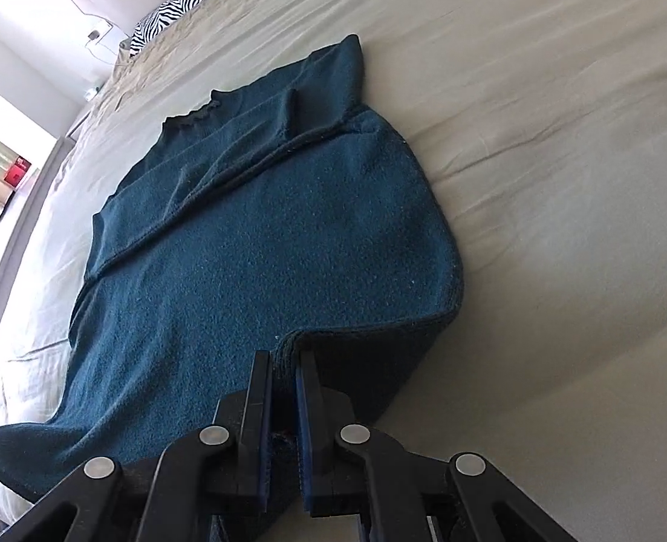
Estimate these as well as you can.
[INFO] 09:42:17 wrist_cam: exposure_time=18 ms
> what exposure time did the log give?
18 ms
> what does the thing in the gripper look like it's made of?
It looks like a soft, fuzzy knit or fleece fabric.
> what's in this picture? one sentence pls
A black two-fingered gripper is holding the edge of a dark teal garment that's lying on a beige sheet.
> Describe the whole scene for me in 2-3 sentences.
A dark blue-green garment is spread out on a pale, slightly wrinkled sheet, with part of it folded over on itself. Two black gripper fingers at the bottom are pinching its near edge. At the top left there's a zebra-striped item, a cable and a white wall, with something red near the left edge.
> Quick one: depth of the sweater located at (245, 251)? A rough figure will do. Write numbers in words.
Three hundred fifteen millimetres
